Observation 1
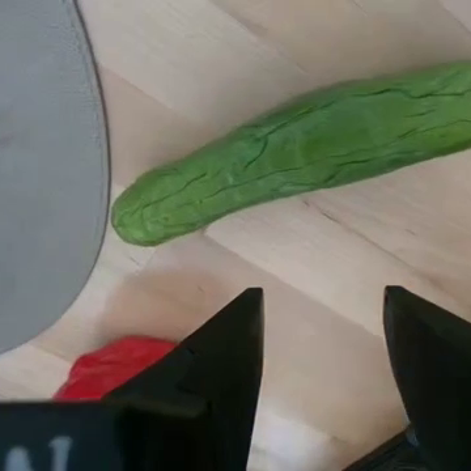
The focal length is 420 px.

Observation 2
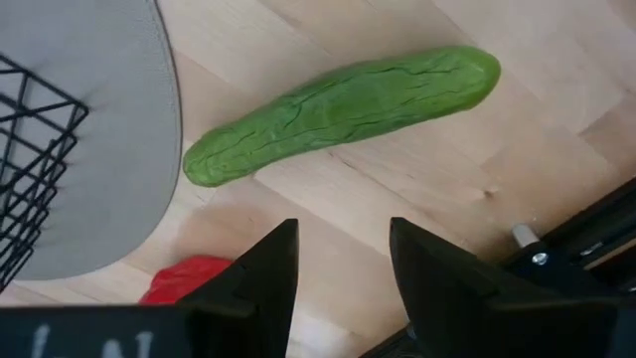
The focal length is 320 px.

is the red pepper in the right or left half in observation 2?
Left.
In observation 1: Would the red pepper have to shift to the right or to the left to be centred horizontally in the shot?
Right.
